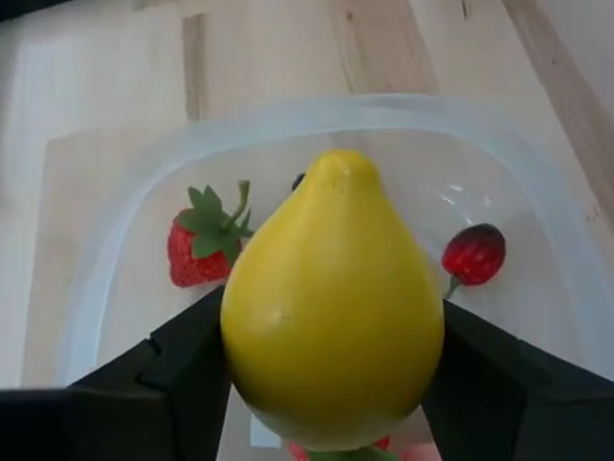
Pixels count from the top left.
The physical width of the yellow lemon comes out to 43 mm.
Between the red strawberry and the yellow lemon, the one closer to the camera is the yellow lemon.
